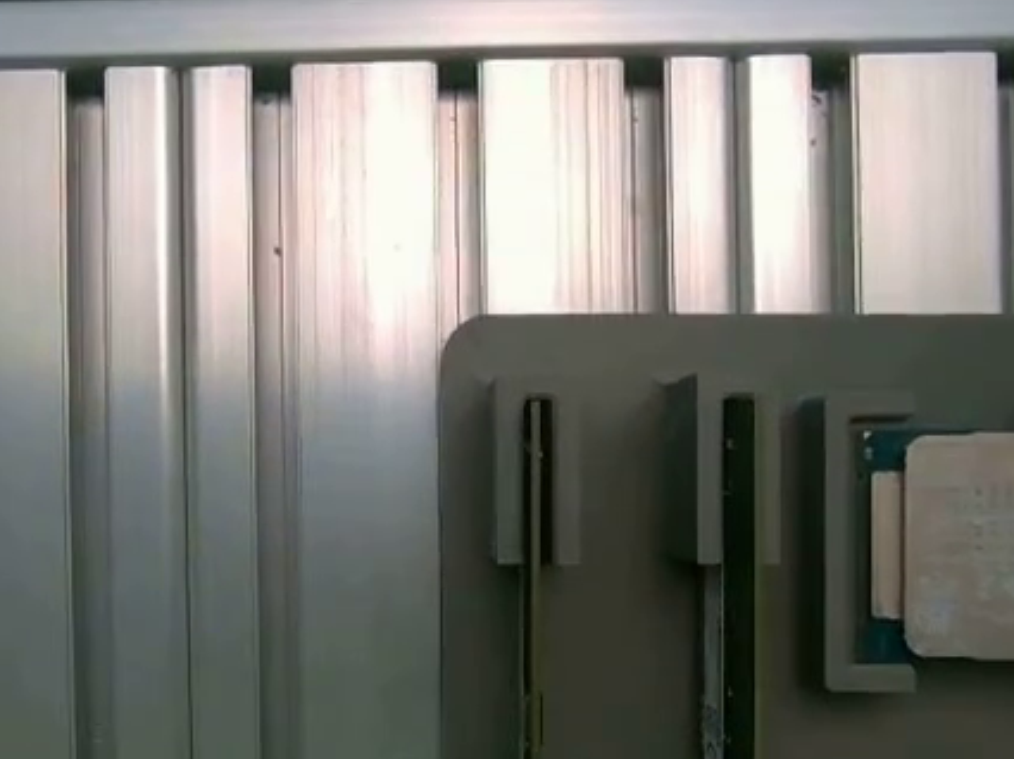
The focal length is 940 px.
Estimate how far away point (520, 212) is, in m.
0.198
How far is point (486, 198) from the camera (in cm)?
19.9
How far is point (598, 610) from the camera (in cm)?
19.0
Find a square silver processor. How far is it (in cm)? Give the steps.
Pixel: (996, 524)
Endpoints: (998, 434), (998, 660)
Size in the image = 660 − 434 = 226 px
Real size ≈ 4.3 cm
Distance = focal length × real size ÷ size in the image = 940 × 4.3 ÷ 226 = 17.9 cm
